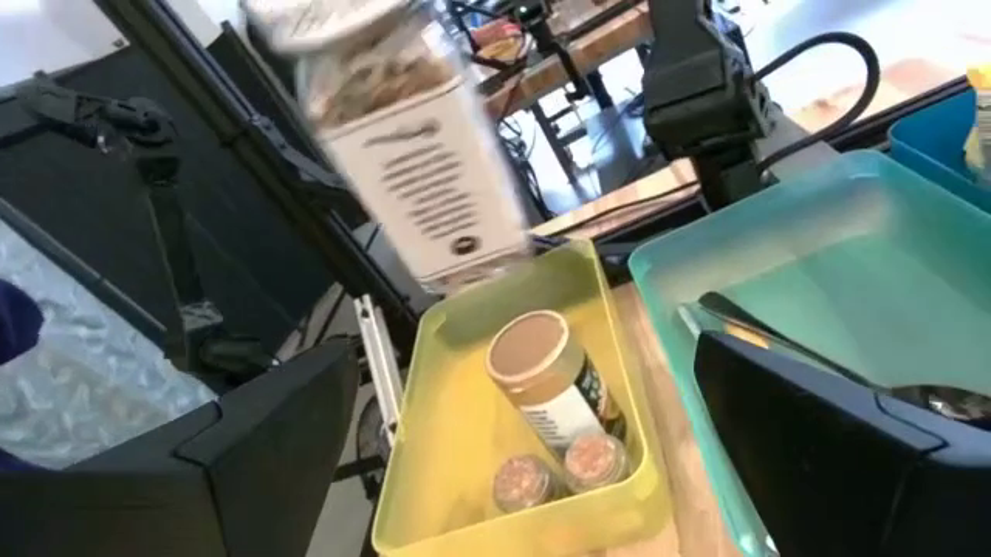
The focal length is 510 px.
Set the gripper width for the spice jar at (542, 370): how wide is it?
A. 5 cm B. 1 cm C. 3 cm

A. 5 cm

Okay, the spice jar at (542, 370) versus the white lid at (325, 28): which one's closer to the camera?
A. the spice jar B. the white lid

B. the white lid

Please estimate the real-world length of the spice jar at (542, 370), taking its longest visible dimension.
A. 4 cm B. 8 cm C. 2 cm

B. 8 cm

